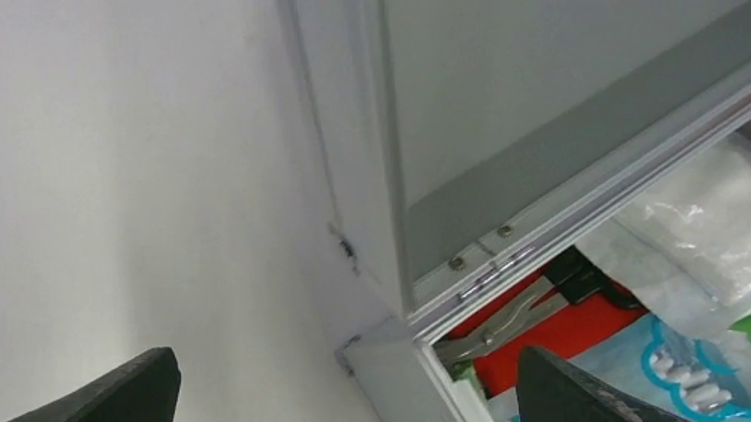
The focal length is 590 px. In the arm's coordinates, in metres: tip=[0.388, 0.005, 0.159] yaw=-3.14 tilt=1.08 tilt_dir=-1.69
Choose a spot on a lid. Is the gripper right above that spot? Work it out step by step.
Lid: pixel (510, 74)
Where the gripper would land: (282, 376)
Offset right in the image ≈ 0.059 m
Offset up in the image ≈ 0.093 m
Image right, in the arm's axes = (cos(yaw), sin(yaw)) = (cos(-3.14), sin(-3.14)) = (-1.000, -0.002)
Image up, in the arm's axes = (-sin(yaw), cos(yaw)) = (0.002, -1.000)
Move = offset right × image right + offset up × image up = 0.059 × (-1.000, -0.002) + 0.093 × (0.002, -1.000) = (-0.059, -0.093) m
Target = tip + move = (0.388, 0.005) + (-0.059, -0.093) = (0.329, -0.088) m
Length of the move = √((-0.059)² + (-0.093)²) = 0.110 m
Lined up (within 0.02 m)? 0.110 ≥ 0.02, so no
